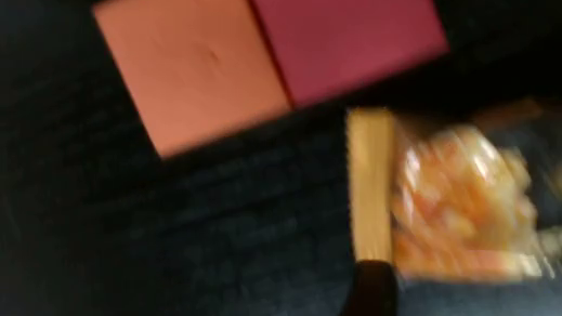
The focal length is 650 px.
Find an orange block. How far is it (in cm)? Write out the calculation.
Pixel: (190, 56)
Edges: (125, 84), (259, 30)
Size in the image = √((259 - 125)² + (84 - 30)²) = 144 px
True size ≈ 3.5 cm
Distance from the camera = focal length × true size / size in the image = 650 × 3.5 / 144 = 15.8 cm
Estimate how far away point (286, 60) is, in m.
0.156
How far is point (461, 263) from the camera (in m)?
0.163
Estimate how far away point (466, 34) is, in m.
0.185
